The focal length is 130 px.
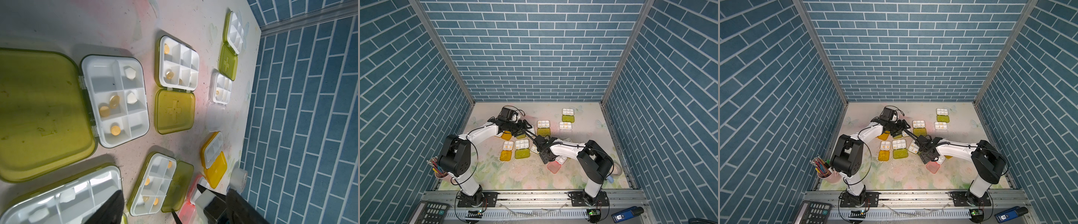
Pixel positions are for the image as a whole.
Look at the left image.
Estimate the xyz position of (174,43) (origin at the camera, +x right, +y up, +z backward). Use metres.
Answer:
(-0.001, 0.109, -0.191)

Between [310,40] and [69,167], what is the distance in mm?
817

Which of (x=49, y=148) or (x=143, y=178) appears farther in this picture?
(x=143, y=178)

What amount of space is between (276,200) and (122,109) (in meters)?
0.784

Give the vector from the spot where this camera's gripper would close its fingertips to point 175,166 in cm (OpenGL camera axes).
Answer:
(0.0, -3.7, -15.9)

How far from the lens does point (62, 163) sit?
12.8cm

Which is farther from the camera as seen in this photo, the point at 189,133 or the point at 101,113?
the point at 189,133

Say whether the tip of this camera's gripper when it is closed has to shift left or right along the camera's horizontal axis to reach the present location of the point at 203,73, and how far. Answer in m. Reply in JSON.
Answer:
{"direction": "right", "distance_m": 0.065}

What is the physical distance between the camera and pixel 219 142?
14.20 inches

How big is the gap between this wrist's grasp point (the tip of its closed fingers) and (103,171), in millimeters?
100

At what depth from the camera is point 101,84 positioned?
0.132 metres

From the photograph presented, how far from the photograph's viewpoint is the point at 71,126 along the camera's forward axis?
0.128 meters

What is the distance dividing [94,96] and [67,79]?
0.026 metres

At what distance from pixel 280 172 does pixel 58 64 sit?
31.31 inches

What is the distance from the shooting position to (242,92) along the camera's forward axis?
49.3 cm

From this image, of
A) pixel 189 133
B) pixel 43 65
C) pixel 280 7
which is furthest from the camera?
pixel 280 7

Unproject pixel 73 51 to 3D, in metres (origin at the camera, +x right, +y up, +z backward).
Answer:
(-0.099, 0.063, -0.122)

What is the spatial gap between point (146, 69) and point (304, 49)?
0.681 m

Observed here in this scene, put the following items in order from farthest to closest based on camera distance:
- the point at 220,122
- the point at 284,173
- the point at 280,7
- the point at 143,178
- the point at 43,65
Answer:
the point at 284,173
the point at 280,7
the point at 220,122
the point at 143,178
the point at 43,65

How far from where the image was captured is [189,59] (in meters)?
0.216

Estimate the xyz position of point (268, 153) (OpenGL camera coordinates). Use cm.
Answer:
(44.9, -14.9, -60.2)

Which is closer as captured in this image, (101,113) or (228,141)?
(101,113)

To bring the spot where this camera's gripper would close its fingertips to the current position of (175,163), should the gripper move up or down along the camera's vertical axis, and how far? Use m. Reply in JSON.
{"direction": "down", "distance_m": 0.033}

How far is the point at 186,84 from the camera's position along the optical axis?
0.226 m

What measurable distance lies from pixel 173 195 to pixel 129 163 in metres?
0.135

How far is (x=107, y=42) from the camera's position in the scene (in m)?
0.142

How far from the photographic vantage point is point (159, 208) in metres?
0.231
